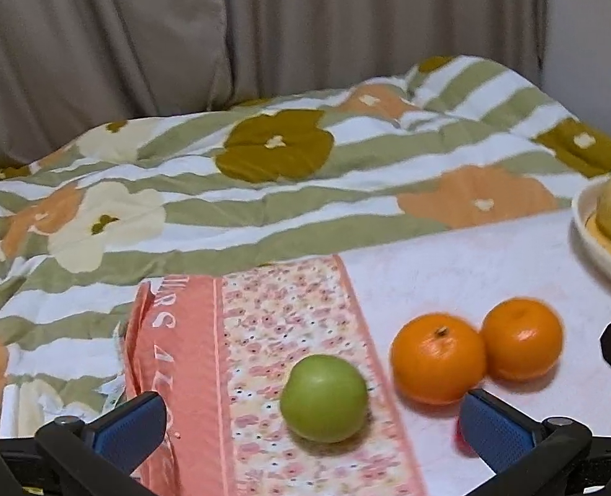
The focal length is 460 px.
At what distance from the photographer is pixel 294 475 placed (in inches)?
10.00

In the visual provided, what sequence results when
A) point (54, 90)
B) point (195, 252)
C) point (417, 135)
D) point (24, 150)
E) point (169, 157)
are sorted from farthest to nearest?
1. point (24, 150)
2. point (54, 90)
3. point (169, 157)
4. point (417, 135)
5. point (195, 252)

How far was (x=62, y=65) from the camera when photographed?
1141 mm

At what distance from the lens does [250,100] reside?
1308mm

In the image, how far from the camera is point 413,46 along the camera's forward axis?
1366 millimetres

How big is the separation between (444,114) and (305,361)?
972 millimetres

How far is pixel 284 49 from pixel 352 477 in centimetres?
127.6

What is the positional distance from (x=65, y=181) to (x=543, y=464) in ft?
4.112

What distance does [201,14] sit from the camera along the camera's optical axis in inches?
41.38

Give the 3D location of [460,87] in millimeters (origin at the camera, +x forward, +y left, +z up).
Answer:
(1126, -403, 431)

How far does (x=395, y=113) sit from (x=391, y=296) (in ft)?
2.848

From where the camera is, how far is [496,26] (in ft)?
4.396

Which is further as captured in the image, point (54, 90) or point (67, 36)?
point (54, 90)

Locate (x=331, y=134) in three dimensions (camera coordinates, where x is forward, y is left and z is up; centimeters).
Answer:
(95.5, -5.4, 23.9)

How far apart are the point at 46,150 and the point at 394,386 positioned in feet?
4.709

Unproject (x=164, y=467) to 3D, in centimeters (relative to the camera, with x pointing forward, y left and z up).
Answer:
(24.1, 8.4, -12.8)

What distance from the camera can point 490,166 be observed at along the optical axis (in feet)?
2.788

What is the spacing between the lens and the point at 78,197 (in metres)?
0.947

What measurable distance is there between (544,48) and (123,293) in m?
1.474

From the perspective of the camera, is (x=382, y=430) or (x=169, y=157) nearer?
(x=382, y=430)

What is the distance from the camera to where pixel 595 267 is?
363mm

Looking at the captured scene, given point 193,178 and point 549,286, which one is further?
point 193,178

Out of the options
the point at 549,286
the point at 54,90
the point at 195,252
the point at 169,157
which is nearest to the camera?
the point at 549,286
